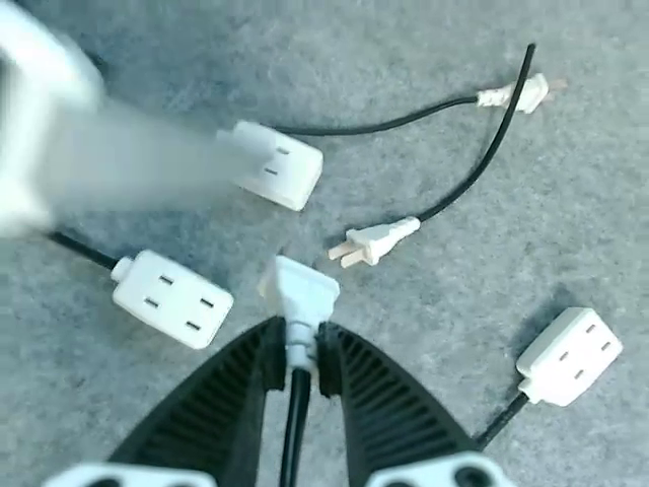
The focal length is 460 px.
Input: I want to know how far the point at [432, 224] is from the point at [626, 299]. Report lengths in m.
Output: 0.126 meters
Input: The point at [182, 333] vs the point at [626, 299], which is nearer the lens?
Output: the point at [182, 333]
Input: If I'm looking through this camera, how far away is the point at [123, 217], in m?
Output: 0.232 meters
